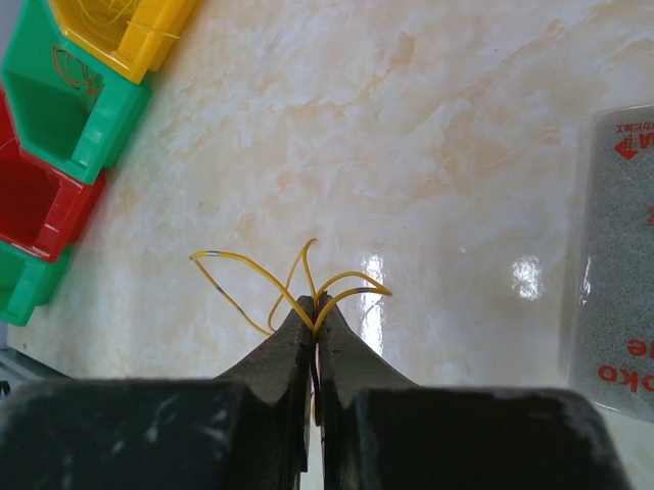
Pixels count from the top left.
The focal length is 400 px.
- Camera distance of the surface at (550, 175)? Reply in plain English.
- Maybe 0.182m.
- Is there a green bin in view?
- Yes, there is a green bin in view.
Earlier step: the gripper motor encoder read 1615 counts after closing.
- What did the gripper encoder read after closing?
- It read 1615 counts.
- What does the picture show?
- A dark gripper holds thin yellow loops over a shiny cream marbled surface, with colourful plastic bins on the left and a grey packet with red print on the right.
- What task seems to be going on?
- Sorting thin loops into bins.
